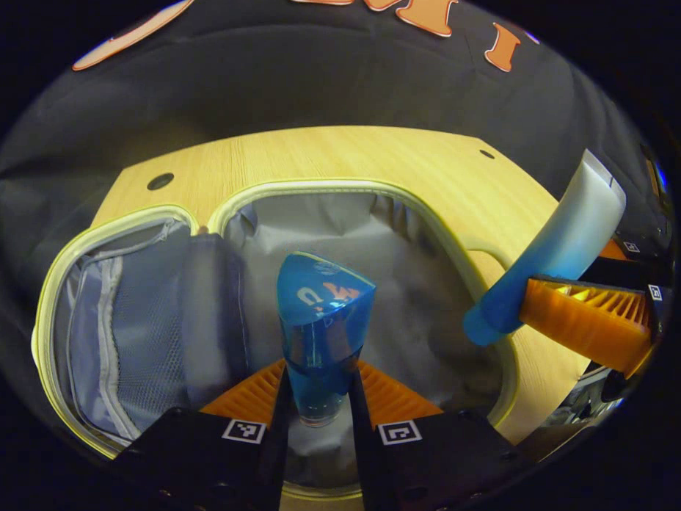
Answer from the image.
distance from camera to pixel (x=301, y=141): 0.460m
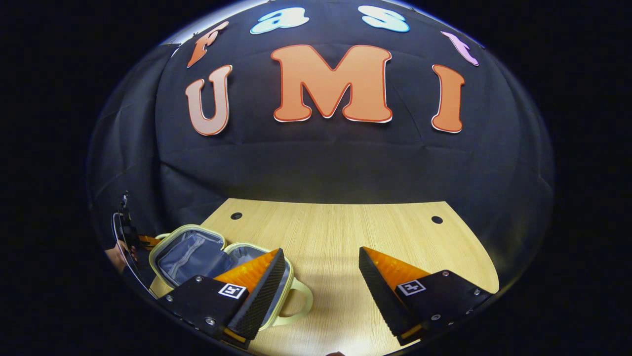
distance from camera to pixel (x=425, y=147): 0.431m
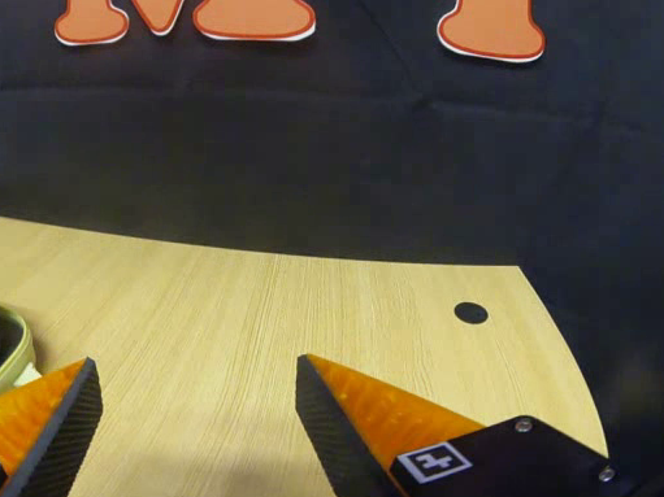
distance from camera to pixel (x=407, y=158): 0.545m
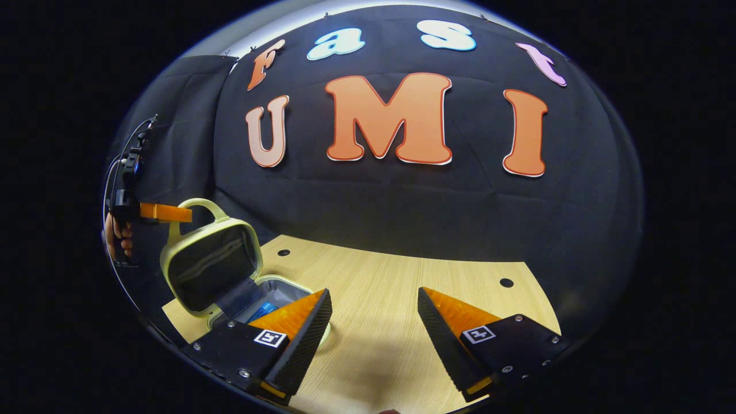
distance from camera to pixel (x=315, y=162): 0.538m
